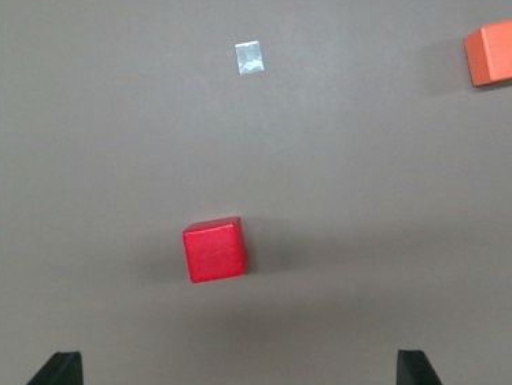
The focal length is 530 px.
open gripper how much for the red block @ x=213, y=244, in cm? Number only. 5.2
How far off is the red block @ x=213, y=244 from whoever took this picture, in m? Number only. 0.479
